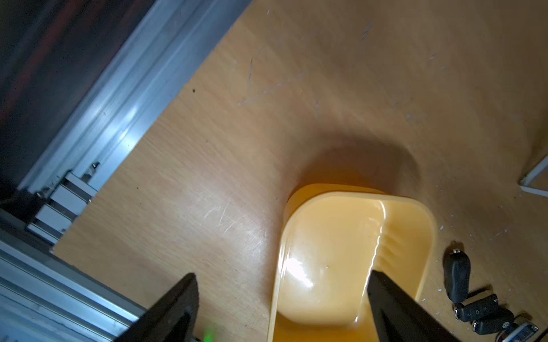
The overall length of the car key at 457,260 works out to 85 mm.
